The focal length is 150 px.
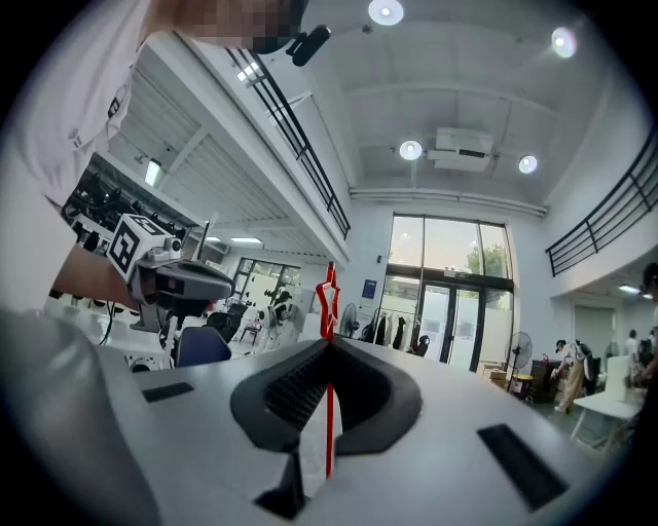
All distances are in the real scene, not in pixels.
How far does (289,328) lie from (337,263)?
1960 millimetres

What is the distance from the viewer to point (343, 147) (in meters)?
3.47

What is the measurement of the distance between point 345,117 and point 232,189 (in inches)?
126.39

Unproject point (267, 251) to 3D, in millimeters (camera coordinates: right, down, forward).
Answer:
(-2160, -356, 5160)

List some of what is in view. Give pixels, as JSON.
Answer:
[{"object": "stick", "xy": [329, 412]}]

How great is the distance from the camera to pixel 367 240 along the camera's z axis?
418.5 centimetres

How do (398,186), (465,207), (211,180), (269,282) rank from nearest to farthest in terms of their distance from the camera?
(211,180) < (465,207) < (398,186) < (269,282)

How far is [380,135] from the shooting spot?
131.98 inches

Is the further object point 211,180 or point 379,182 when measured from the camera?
point 379,182

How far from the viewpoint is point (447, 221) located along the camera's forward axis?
3830 mm

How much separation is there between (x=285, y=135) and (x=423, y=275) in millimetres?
4122

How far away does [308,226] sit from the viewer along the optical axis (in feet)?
7.96

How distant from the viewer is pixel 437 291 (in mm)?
3321

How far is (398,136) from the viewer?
3228 millimetres

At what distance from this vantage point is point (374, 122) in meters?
3.08

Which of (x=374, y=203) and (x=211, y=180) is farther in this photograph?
(x=374, y=203)

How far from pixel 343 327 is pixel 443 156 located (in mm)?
4514

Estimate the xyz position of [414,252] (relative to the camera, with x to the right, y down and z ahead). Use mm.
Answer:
(2260, -248, 3854)
